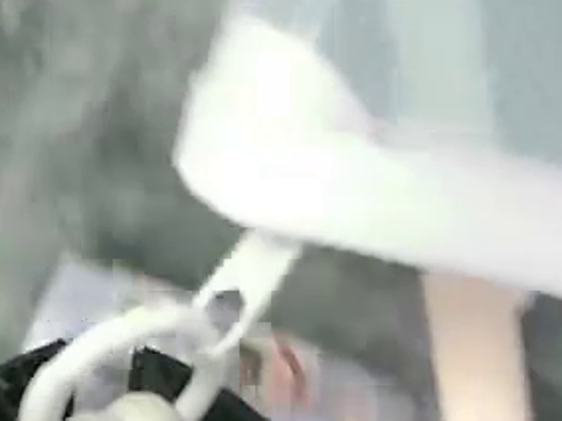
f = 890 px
1. Find the distance between the spot at pixel column 214, row 410 and the spot at pixel column 501, row 149. In centimetres, please.
Close to 6.2 centimetres.
2. From the camera, how far is the spot at pixel column 214, row 410 (centimetres)?
Around 11.4 centimetres.
3. Please report the distance between the lens and the spot at pixel column 62, row 202. In centimetres, please.
Estimated at 13.9 centimetres.
4. So how far away from us is the spot at pixel column 535, row 95 in this picture (centimetres)?
14.1 centimetres, roughly.
5. what is distance between the spot at pixel column 0, row 111 and the spot at pixel column 62, row 202
In centimetres, please.
Roughly 1.7 centimetres.
6. Estimate the camera's range to the spot at pixel column 311, row 374. In centimetres, please.
13.6 centimetres from the camera.
